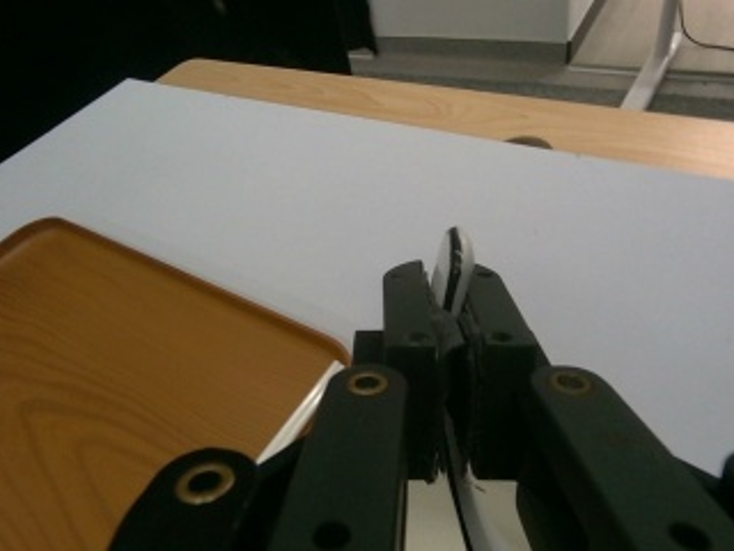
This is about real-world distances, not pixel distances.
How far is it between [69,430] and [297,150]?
0.285m

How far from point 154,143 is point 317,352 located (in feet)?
1.167

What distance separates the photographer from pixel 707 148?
0.375 metres

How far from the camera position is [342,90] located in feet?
1.845

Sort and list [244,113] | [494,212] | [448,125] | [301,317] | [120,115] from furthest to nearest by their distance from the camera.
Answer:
[120,115]
[244,113]
[448,125]
[494,212]
[301,317]

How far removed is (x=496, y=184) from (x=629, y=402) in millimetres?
188

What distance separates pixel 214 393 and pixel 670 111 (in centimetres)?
153.8

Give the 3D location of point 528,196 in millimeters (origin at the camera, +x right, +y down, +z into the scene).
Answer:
(117, -57, 355)

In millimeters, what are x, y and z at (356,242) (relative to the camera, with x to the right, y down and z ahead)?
(-7, -24, 365)

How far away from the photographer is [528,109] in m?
0.459

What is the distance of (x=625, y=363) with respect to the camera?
0.256 m

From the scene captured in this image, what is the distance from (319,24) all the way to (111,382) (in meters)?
1.281

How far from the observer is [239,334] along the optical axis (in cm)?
32.8

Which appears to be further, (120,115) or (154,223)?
(120,115)

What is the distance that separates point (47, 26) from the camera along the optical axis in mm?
884

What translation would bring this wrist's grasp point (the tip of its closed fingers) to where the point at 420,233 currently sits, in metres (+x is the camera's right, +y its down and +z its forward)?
(0.024, -0.037, 0.244)

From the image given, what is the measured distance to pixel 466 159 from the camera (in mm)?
399

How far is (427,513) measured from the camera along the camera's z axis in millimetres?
220

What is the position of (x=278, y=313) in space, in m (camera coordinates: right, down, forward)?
(-0.055, 0.024, 0.321)

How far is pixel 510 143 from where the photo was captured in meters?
0.432

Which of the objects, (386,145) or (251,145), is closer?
(386,145)

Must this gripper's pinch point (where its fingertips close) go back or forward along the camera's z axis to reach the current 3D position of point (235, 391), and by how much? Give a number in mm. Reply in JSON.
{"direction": "forward", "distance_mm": 187}

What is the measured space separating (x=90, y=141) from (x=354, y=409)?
2.027 feet

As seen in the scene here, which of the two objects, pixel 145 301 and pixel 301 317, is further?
pixel 145 301

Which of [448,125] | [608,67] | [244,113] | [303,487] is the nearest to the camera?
[303,487]

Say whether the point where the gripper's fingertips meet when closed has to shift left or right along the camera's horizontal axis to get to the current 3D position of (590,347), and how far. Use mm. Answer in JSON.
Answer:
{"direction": "right", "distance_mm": 107}

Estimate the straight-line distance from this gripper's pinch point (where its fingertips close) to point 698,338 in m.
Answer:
0.217
